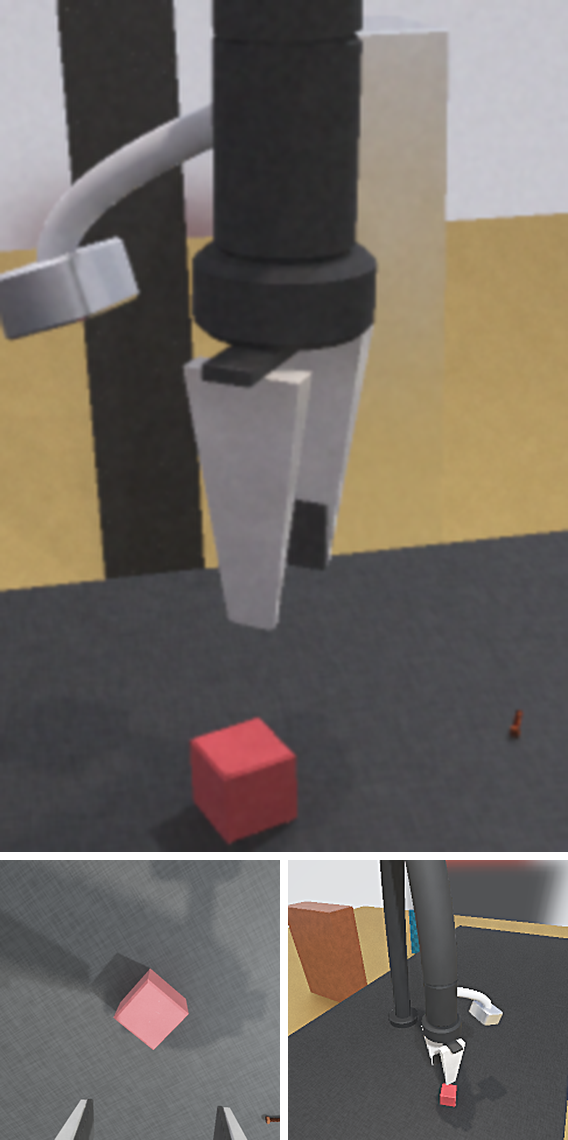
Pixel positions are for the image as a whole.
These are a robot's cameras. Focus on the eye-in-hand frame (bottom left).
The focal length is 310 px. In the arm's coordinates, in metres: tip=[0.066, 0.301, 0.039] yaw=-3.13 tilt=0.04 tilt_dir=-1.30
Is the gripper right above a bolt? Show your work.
Bolt: pixel (277, 1120)
Going straight down, the gripper lands at: (158, 1042)
Offset right in the image ~ 0.087 m
Offset up in the image ~ -0.070 m
Image right, in the arm's axes = (cos(yaw), sin(yaw)) = (cos(-3.13), sin(-3.13)) = (-1.000, -0.012)
Image up, in the arm's axes = (-sin(yaw), cos(yaw)) = (0.012, -1.000)
Move = offset right * image right + offset up * image up = 0.087 * (-1.000, -0.012) + (-0.070) * (0.012, -1.000) = (-0.088, 0.069) m
New position = tip + move = (0.066, 0.301) + (-0.088, 0.069) = (-0.022, 0.370) m
Distance to move = sqrt((-0.088)**2 + 0.069**2) = 0.112 m
Lined up (within 0.02 m)? 0.112 >= 0.02, so no
